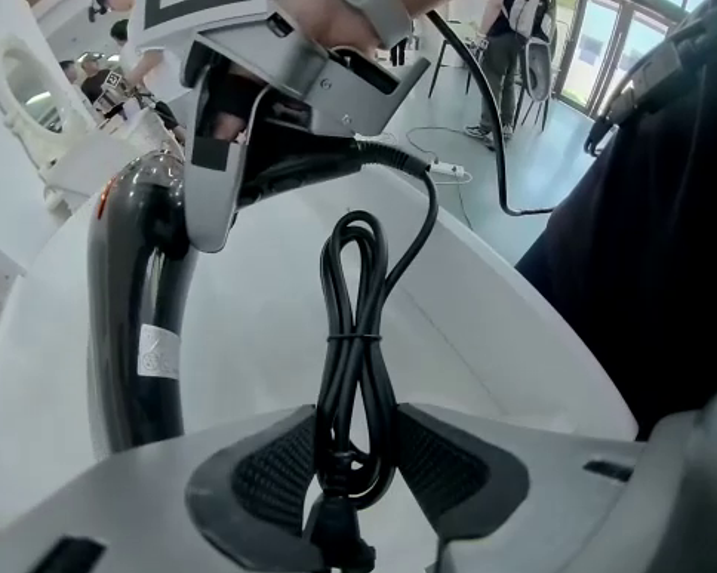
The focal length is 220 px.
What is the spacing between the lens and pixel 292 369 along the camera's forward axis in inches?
7.94

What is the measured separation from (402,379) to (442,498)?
130 millimetres

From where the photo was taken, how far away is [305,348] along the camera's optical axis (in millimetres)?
212

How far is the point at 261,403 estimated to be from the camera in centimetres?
18.5

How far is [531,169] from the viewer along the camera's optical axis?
1.574 m

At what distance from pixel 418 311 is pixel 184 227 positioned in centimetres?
21.3

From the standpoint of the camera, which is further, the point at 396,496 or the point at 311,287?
the point at 311,287

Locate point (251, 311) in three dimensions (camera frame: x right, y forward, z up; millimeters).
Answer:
(-120, 233, -28)

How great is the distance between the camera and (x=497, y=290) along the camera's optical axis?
0.124 meters

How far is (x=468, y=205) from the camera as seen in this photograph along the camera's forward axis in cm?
130.3

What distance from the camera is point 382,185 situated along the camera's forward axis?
0.592 feet

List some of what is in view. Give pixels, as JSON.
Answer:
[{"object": "bundled black cord", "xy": [353, 351]}, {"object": "dryer", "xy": [144, 322]}]

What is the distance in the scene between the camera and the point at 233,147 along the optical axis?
9.5cm

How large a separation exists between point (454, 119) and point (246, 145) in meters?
2.693

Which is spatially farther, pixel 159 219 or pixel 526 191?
pixel 526 191

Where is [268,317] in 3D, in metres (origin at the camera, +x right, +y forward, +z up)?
(-0.096, 0.229, -0.033)

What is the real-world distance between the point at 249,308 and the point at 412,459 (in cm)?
21.7

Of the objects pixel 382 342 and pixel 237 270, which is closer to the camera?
pixel 382 342
